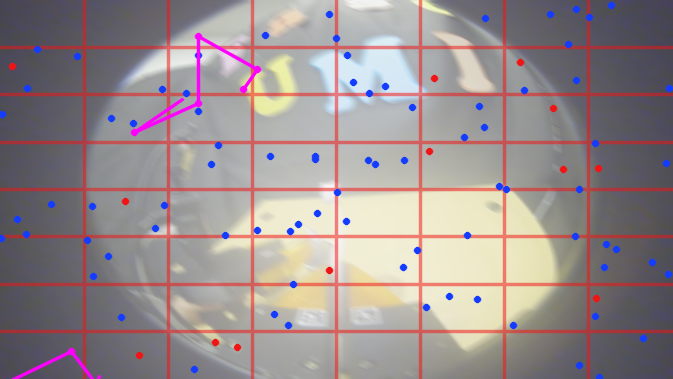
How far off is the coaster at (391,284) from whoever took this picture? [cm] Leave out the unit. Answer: 24.3
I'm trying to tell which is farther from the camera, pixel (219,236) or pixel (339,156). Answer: pixel (219,236)
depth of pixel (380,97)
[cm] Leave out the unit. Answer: 43.7
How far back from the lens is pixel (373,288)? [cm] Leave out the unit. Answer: 9.8
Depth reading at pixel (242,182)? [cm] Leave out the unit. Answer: 90.2
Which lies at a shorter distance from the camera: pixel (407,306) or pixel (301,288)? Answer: pixel (407,306)
